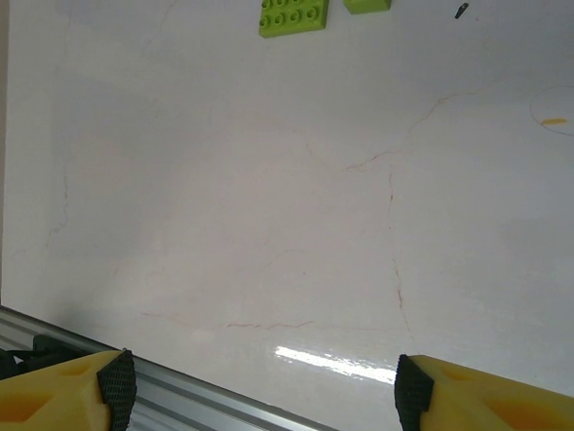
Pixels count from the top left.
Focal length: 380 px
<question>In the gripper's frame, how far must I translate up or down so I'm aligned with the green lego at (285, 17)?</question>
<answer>up 9.2cm</answer>
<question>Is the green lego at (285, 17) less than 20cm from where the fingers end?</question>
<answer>nope</answer>
